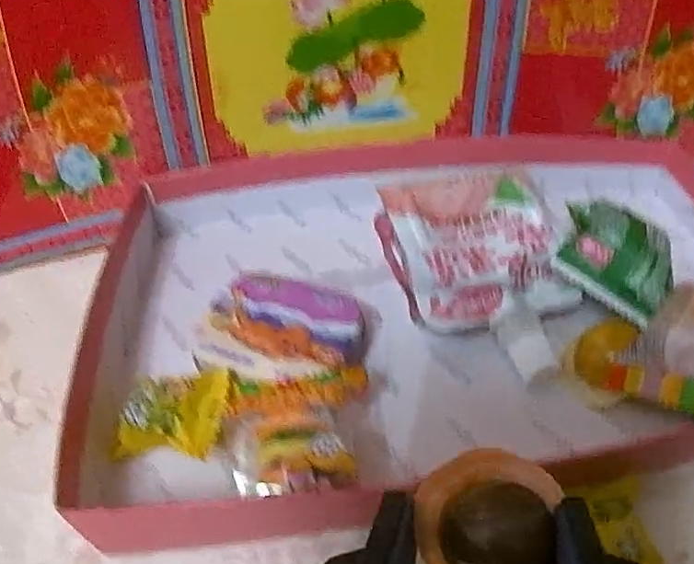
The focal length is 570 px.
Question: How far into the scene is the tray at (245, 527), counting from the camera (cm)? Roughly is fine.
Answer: Roughly 15 cm

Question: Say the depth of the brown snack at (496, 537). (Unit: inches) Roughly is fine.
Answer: Roughly 4 in

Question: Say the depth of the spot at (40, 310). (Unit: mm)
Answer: Roughly 250 mm

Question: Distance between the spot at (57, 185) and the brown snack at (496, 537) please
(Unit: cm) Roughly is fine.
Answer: Roughly 26 cm

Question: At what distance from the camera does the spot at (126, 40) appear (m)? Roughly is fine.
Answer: Roughly 0.22 m

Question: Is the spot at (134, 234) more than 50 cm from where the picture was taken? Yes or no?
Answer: No

